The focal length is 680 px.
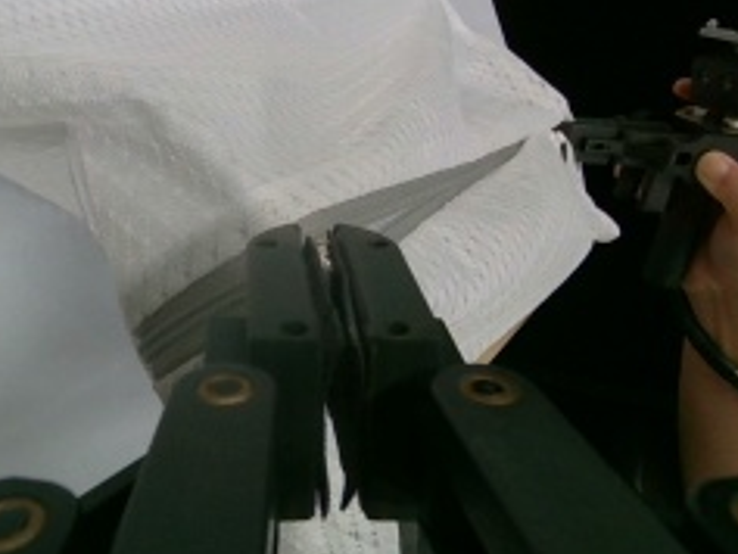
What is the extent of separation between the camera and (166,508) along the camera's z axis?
55 millimetres

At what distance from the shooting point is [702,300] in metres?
0.45

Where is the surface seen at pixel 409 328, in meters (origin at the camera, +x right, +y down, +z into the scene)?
(0.005, 0.006, 0.085)

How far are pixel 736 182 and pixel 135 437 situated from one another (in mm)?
318

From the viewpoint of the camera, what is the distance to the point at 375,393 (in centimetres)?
8.2

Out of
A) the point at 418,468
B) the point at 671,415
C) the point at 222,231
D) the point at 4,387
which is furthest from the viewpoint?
the point at 671,415

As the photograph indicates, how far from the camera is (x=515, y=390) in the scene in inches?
2.99

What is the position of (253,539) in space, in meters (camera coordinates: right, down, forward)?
(-0.009, 0.020, 0.052)

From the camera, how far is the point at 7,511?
5.5cm

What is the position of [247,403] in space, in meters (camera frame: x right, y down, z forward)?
(-0.013, 0.013, 0.069)

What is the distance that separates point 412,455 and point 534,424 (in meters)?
0.02

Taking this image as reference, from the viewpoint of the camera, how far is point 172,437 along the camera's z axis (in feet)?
0.21

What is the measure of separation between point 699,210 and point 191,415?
1.304ft

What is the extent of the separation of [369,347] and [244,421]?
2.1cm

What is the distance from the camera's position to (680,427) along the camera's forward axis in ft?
1.70

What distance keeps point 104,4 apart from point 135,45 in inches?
0.74

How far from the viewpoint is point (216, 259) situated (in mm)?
141

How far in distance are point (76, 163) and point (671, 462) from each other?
0.50 m

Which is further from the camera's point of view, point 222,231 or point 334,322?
point 222,231

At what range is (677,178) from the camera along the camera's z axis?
381 millimetres

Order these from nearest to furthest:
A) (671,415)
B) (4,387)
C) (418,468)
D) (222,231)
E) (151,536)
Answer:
(151,536) → (418,468) → (222,231) → (4,387) → (671,415)

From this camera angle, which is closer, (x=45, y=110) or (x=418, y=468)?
(x=418, y=468)
